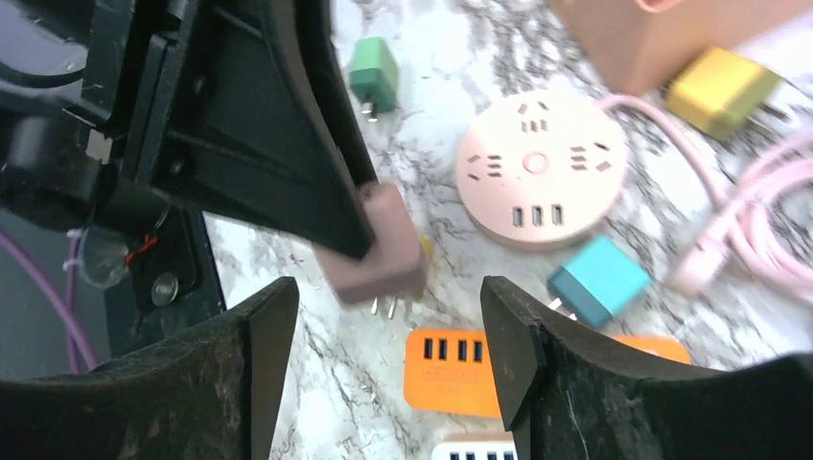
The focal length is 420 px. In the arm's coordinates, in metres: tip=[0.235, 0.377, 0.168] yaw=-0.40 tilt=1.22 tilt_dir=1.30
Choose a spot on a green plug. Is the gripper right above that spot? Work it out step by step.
Green plug: at (374, 71)
Spot straight below the gripper: (417, 298)
Gap right in the picture ≈ -0.054 m
Gap up in the picture ≈ 0.190 m
Picture right, in the arm's axes = (cos(yaw), sin(yaw)) = (cos(-0.40), sin(-0.40)) = (0.921, -0.389)
Picture up, in the arm's axes = (-sin(yaw), cos(yaw)) = (0.389, 0.921)
Move = gap right × picture right + gap up × picture up = -0.054 × (0.921, -0.389) + 0.190 × (0.389, 0.921) = (0.024, 0.196) m
Target = tip + move = (0.235, 0.377) + (0.024, 0.196) = (0.259, 0.573) m
Length of the move = √(0.024² + 0.196²) = 0.197 m
Lined up (within 0.02 m)? 0.197 ≥ 0.02, so no
